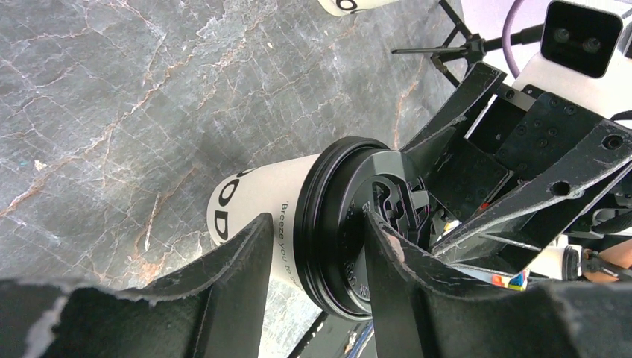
1. Please report how much more distance separates the camera from point (355, 42) than from point (536, 120).
(A) 0.135 meters
(B) 0.240 meters
(C) 0.424 meters
(A) 0.135 meters
2. How far apart are point (98, 180) and point (355, 42) in real space, point to point?
(A) 0.064 meters
(B) 0.131 meters
(C) 0.267 meters
(D) 0.031 meters
(C) 0.267 meters
3. What distance is point (106, 92) from the camera at?
(A) 0.121 meters
(B) 0.172 meters
(B) 0.172 meters
4. Work out whether point (434, 156) or point (103, 25) is the more distant one.
(A) point (434, 156)
(B) point (103, 25)
(A) point (434, 156)
5. For this image, is point (103, 135) less than 0.07 meters away from the camera?
(A) Yes
(B) No
(B) No
6. How far away from the viewer does point (98, 180) sit?
(A) 0.336 meters
(B) 0.169 meters
(C) 0.666 meters
(D) 0.085 meters
(B) 0.169 meters
